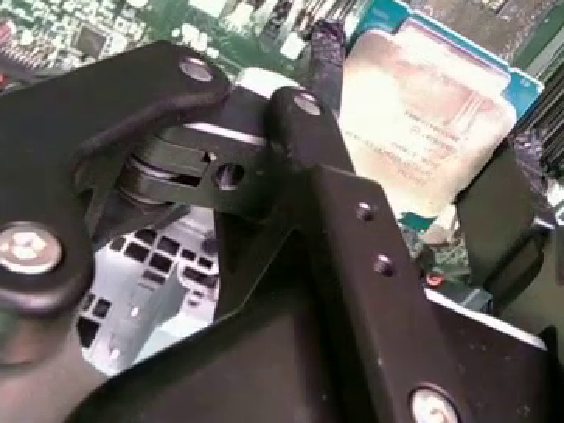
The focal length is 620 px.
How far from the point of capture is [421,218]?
0.16 meters

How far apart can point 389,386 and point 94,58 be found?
9.84 inches

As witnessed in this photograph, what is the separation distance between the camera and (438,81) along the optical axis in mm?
133

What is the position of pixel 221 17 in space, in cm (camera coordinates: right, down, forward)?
(-2.5, -8.1, 25.7)

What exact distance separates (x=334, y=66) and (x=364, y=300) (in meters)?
0.07

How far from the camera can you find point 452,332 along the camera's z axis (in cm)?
8.3

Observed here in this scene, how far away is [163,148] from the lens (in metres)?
0.10

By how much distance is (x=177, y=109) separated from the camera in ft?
0.32

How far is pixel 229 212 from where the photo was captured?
0.11 m

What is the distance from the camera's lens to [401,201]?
0.504ft

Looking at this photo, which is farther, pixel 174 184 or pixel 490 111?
pixel 490 111

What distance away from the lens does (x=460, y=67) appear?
13.2 cm

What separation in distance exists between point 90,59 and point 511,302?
22.4 centimetres

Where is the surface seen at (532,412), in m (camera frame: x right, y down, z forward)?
(0.032, 0.026, 0.077)

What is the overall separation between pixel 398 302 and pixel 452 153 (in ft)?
0.26

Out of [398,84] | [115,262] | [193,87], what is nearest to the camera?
[193,87]

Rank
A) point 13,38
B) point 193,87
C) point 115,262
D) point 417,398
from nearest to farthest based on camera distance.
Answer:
point 417,398
point 193,87
point 13,38
point 115,262

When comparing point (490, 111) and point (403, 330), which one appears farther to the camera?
point (490, 111)

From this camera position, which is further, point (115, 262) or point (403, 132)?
point (115, 262)

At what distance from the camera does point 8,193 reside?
2.75 inches

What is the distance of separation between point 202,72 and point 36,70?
20.4 cm

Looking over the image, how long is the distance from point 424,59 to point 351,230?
66 millimetres

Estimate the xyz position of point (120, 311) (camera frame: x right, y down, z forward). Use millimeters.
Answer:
(-74, 46, 303)
